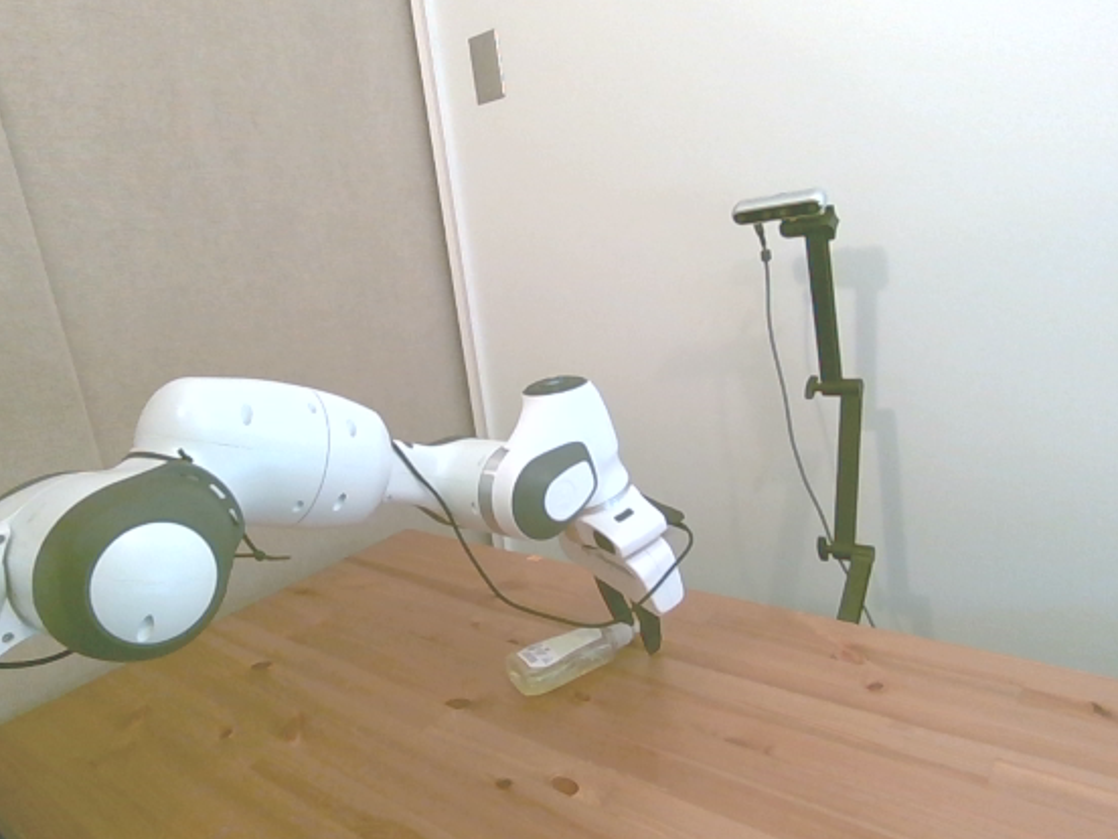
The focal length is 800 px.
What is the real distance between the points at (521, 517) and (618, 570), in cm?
17.4
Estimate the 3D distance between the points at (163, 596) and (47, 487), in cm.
12.3
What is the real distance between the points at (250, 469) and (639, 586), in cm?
44.6
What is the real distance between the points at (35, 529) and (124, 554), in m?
0.07
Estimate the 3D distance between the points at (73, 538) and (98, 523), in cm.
1.4
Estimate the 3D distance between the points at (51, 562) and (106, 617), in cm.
4.1
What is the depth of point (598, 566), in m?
0.91
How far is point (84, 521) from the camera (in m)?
0.44
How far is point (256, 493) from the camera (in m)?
0.55
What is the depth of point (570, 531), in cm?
86.3
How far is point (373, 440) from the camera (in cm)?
60.7
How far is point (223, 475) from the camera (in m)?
0.53
